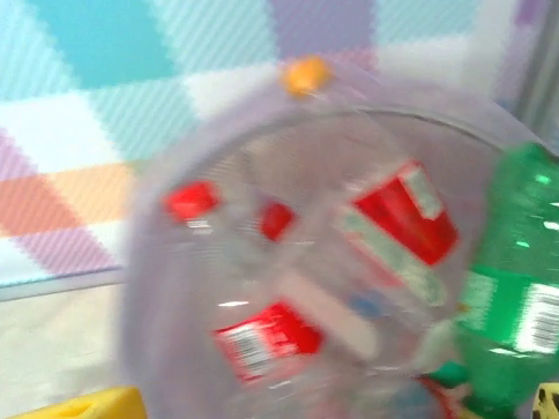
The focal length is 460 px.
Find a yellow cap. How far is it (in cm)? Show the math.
Position in the image: (306, 75)
Endpoints: (284, 87), (327, 65)
Apparent size = √((327 − 284)² + (87 − 65)²) = 48 px
Actual size ≈ 3.1 cm
Distance = focal length × actual size ÷ apparent size = 460 × 3.1 ÷ 48 = 29.7 cm
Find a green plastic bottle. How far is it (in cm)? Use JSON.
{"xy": [550, 204], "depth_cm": 22.2}
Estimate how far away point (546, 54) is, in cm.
41.3
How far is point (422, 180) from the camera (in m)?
0.297
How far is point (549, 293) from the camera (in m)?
0.212
